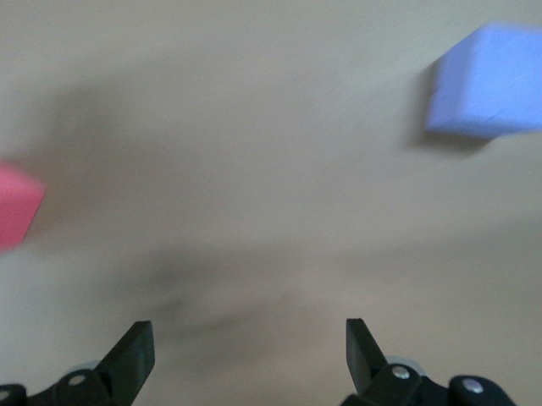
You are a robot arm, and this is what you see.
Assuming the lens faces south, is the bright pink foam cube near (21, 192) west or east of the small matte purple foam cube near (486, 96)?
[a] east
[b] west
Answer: a
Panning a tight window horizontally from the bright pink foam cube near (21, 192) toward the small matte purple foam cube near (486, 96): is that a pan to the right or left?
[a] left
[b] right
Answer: b
